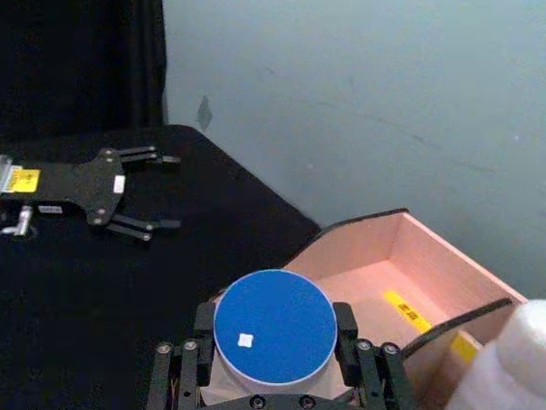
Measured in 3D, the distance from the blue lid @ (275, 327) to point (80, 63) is 866mm.
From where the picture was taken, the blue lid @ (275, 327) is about 143mm away.
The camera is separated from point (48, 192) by 313mm.
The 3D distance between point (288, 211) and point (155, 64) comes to 545mm.
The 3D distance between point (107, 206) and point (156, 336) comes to 137mm.
